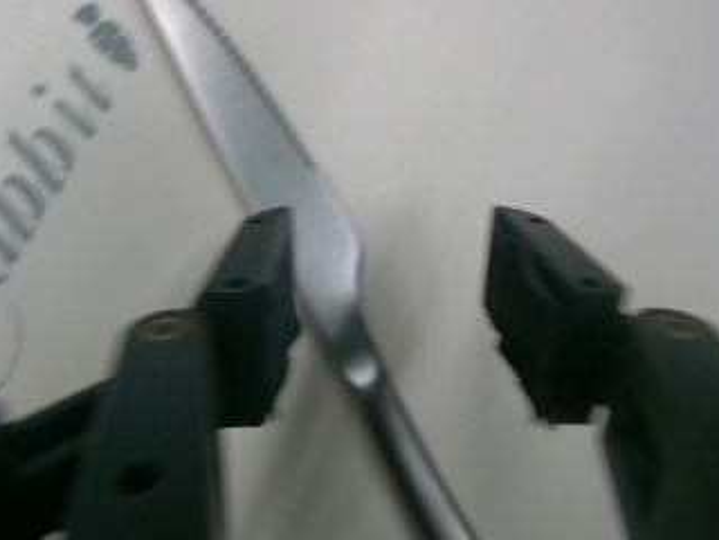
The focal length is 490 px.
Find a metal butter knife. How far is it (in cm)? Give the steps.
Location: (277, 176)
Opposite edges: (297, 275), (358, 242)
Apparent span = √((358 - 297)² + (275 - 242)²) = 69 px
Physical span ≈ 1.9 cm
Depth = focal length × physical span / apparent span = 490 × 1.9 / 69 = 13.5 cm
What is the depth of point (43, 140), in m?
0.12
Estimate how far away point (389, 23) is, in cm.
13.9
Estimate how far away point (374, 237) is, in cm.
13.2
